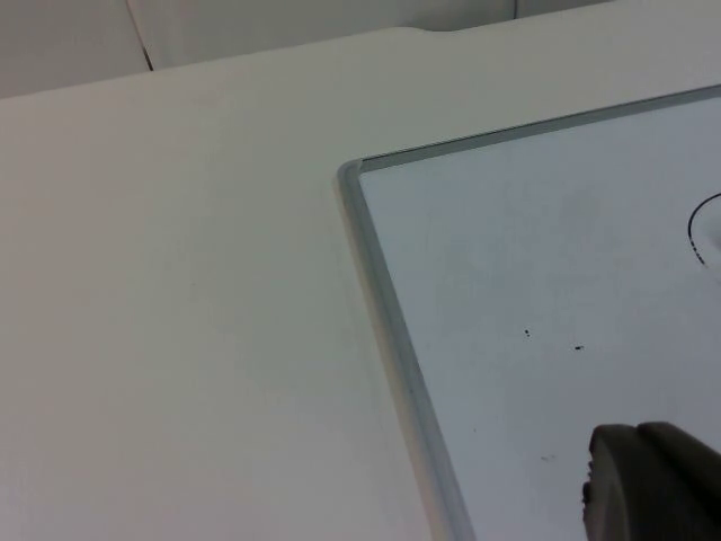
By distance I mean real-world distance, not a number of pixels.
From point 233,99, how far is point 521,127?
27.3 cm

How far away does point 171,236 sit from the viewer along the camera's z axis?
54.5 centimetres

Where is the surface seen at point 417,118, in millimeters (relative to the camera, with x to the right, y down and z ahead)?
(47, -148, 625)

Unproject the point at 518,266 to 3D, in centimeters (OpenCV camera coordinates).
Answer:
(11.0, -1.2, 49.4)

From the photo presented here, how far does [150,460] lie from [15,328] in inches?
6.26

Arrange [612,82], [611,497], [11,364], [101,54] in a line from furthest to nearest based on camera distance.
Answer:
[101,54], [612,82], [11,364], [611,497]

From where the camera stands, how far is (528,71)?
26.07 inches

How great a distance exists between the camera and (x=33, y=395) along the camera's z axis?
45.1 cm

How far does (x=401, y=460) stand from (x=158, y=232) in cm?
27.5

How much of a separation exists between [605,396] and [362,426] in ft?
0.48

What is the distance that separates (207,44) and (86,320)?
1.144 ft

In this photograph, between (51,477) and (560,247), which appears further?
(560,247)

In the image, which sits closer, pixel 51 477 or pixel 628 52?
pixel 51 477

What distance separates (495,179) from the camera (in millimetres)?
559

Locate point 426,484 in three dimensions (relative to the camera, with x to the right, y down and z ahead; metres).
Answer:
(0.035, 0.114, 0.392)

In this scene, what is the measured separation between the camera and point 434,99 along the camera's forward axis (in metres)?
0.64

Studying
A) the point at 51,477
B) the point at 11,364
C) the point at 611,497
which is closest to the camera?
the point at 611,497

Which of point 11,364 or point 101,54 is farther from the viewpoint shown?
point 101,54

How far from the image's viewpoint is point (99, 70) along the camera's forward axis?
0.70 m

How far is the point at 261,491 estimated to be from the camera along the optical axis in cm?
39.5

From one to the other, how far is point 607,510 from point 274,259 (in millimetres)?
428

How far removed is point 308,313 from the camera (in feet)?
1.58

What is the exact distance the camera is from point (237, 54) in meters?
0.72
